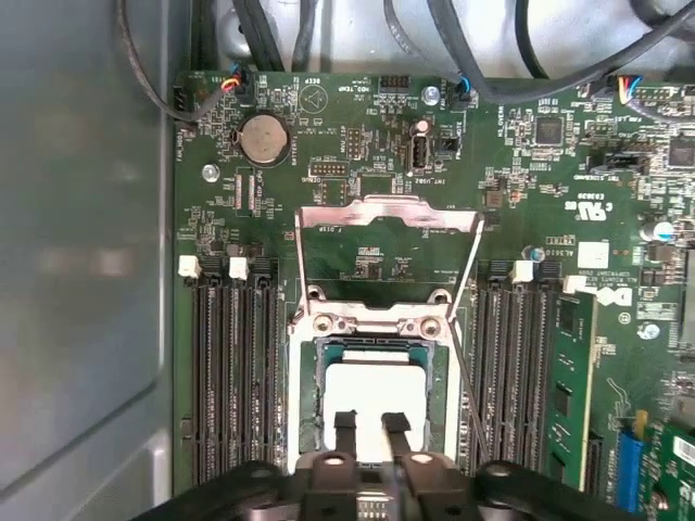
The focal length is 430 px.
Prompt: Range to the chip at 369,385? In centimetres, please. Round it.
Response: 19cm

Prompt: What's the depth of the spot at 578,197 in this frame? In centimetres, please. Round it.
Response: 19cm

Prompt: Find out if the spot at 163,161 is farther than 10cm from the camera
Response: Yep

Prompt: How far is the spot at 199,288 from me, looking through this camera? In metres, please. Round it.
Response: 0.19m

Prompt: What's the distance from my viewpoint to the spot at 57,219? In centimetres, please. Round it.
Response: 12cm

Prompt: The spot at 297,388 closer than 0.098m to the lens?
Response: Nope

